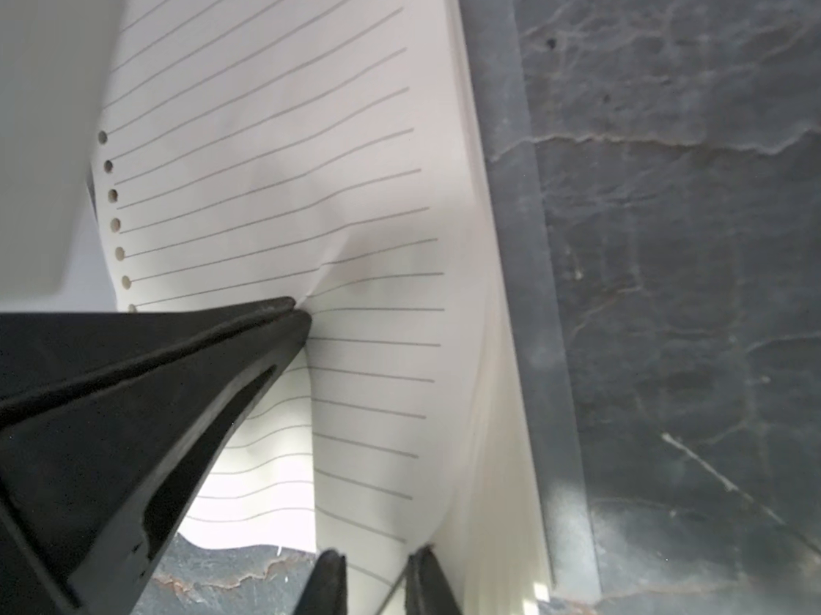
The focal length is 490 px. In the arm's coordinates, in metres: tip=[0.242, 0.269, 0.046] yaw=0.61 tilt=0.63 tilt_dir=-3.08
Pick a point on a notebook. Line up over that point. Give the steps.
Notebook: at (289, 156)
Going straight down, the gripper lands at: (449, 491)
Gap right in the picture ≈ -0.047 m
Gap up in the picture ≈ 0.078 m
Picture right, in the arm's axes = (cos(yaw), sin(yaw)) = (cos(0.61), sin(0.61)) = (0.820, 0.573)
Picture up, in the arm's axes = (-sin(yaw), cos(yaw)) = (-0.573, 0.820)
Move = gap right × picture right + gap up × picture up = -0.047 × (0.820, 0.573) + 0.078 × (-0.573, 0.820) = (-0.083, 0.037) m
Target = tip + move = (0.242, 0.269) + (-0.083, 0.037) = (0.159, 0.306) m
Length of the move = √((-0.083)² + 0.037²) = 0.091 m
Already lined up (within 0.02 m)? 0.091 ≥ 0.02, so no
